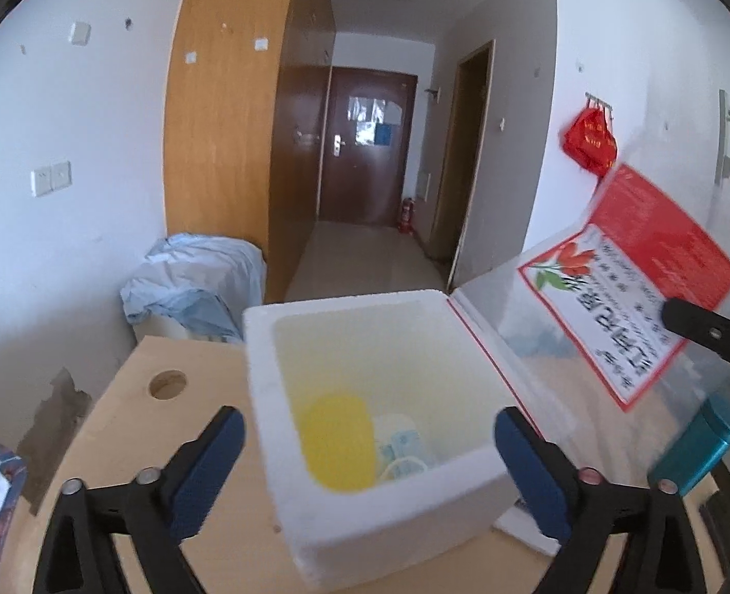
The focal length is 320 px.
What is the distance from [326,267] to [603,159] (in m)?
2.14

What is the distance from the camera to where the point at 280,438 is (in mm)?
127

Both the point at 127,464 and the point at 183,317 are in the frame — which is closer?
the point at 127,464

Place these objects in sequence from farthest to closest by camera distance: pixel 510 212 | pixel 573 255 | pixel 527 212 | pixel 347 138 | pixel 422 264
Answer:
pixel 347 138, pixel 422 264, pixel 510 212, pixel 527 212, pixel 573 255

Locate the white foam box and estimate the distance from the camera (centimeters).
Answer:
(392,532), 10.5 centimeters

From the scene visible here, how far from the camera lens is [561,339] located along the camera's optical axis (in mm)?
140

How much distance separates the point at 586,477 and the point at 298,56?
6.444ft

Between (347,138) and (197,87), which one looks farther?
(347,138)

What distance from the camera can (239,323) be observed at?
1.23m

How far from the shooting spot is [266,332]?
197 millimetres

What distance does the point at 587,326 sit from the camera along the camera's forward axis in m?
0.13

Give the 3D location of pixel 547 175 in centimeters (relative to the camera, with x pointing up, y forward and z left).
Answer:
(59.3, 124.8, -86.5)

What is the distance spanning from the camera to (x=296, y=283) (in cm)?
228.7

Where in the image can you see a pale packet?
(403, 450)

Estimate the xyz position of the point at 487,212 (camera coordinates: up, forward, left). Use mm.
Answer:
(536, 1821, -759)

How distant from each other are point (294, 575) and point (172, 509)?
0.20 m

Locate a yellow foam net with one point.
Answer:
[336, 447]

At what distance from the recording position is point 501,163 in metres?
1.63

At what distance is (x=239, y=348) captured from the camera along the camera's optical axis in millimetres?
422

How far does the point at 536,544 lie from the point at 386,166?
385.9 cm
